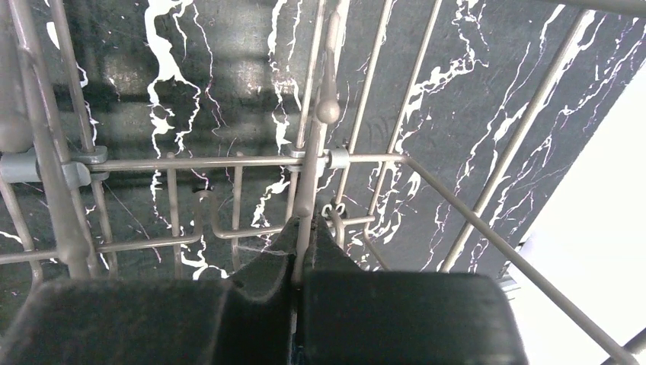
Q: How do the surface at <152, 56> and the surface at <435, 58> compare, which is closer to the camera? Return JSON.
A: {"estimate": "surface at <152, 56>"}
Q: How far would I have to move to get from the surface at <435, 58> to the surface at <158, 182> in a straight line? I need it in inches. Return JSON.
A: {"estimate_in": 7.3}
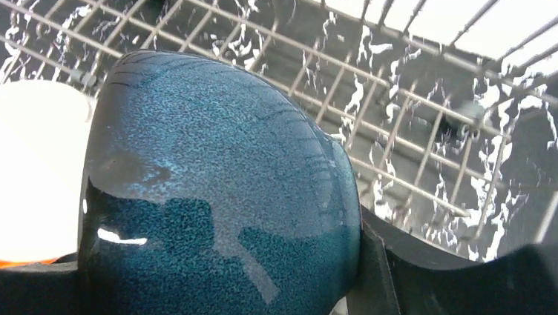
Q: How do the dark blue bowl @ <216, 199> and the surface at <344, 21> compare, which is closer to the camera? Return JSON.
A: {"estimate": "dark blue bowl @ <216, 199>"}
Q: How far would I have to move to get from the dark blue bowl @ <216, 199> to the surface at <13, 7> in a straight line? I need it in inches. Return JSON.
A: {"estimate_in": 15.6}
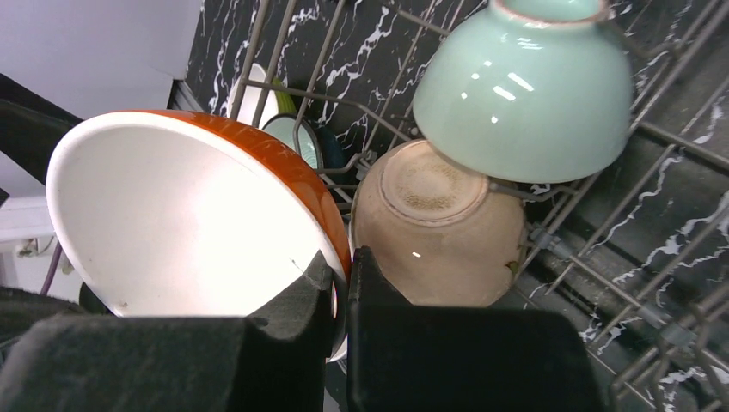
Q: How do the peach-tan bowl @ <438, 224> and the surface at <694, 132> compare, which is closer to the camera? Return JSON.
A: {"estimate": "peach-tan bowl @ <438, 224>"}
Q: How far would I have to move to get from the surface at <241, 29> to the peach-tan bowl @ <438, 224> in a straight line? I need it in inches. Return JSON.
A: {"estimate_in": 19.6}
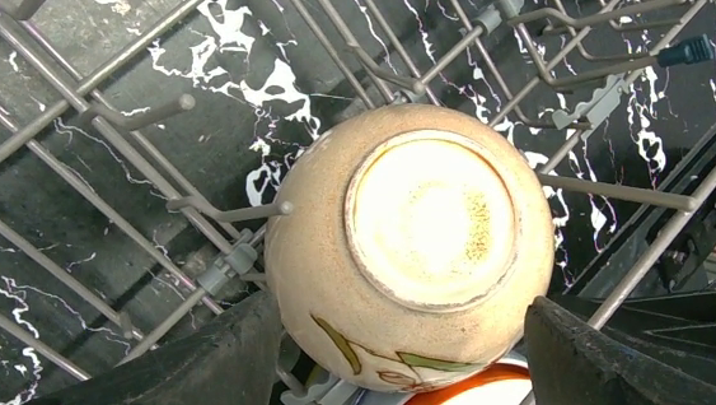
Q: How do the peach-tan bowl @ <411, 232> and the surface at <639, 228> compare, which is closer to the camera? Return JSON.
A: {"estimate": "peach-tan bowl @ <411, 232>"}
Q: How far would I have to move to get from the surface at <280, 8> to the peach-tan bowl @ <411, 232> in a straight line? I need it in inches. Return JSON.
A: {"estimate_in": 6.2}
